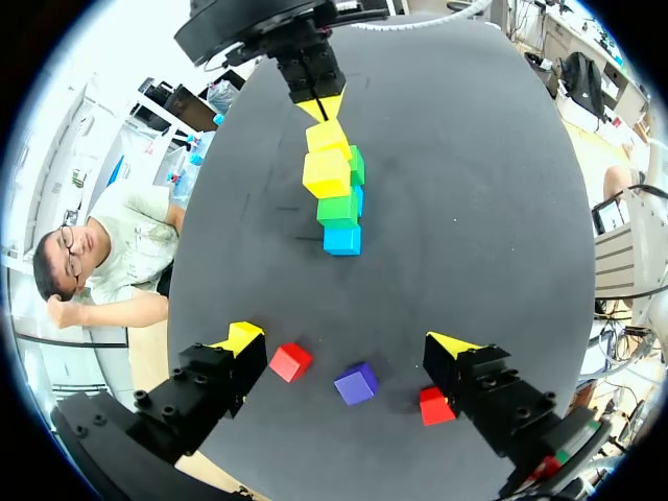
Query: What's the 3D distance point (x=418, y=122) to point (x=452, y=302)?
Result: It comes to 223 mm.
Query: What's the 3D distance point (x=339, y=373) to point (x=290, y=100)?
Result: It comes to 432 mm.
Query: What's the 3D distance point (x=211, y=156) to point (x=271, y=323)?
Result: It comes to 360 mm.
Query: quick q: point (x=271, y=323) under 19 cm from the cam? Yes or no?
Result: No
